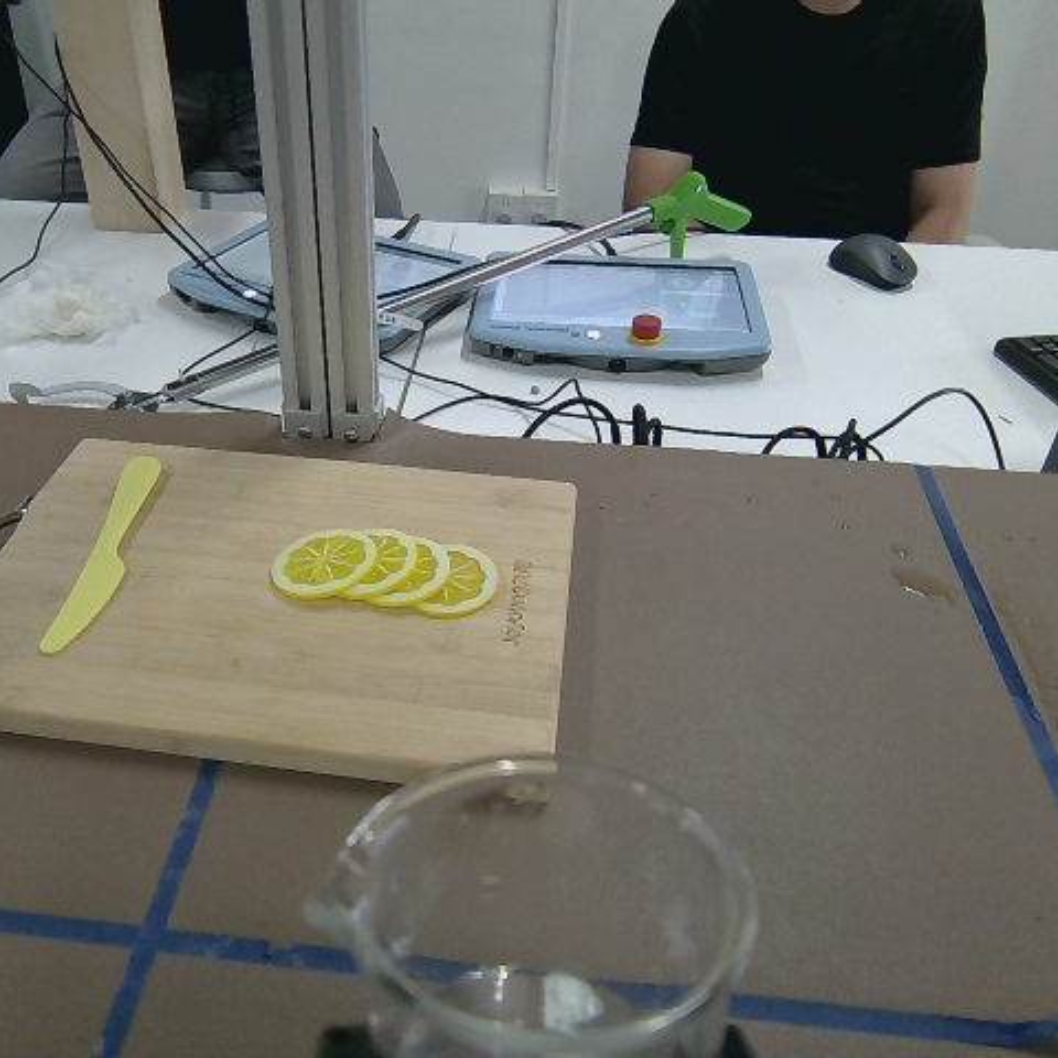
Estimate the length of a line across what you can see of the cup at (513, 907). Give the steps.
Actual span ≈ 18.3 cm
Endpoints: (307, 907), (754, 907)
Span in pixels = 754 - 307 = 447 px
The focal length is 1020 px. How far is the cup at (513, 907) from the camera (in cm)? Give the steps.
Depth = focal length * actual span / span in pixels = 1020 * 18.3 / 447 = 41.8 cm
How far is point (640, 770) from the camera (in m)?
0.48
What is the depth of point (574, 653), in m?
0.55
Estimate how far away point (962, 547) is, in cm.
62.1
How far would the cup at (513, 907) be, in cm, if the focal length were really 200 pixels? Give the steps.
Depth = focal length * actual span / span in pixels = 200 * 18.3 / 447 = 8.2 cm
